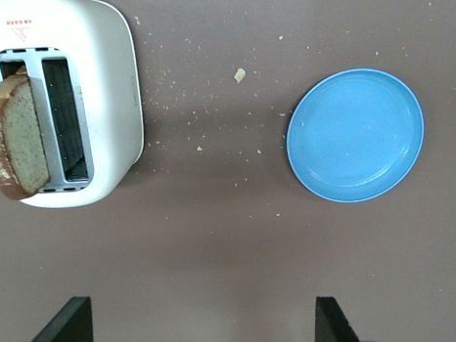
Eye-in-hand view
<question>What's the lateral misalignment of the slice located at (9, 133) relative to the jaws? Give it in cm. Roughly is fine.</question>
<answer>18 cm left or so.</answer>
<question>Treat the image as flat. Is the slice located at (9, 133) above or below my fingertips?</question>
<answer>The slice located at (9, 133) appears above the fingertips in the image.</answer>
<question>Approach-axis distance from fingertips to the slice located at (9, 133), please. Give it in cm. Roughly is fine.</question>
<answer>17 cm in the pointing direction.</answer>
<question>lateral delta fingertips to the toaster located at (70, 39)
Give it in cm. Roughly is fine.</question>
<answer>It comes to 14 cm left.</answer>
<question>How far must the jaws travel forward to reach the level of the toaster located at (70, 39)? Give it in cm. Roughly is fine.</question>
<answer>21 cm from the fingertips.</answer>
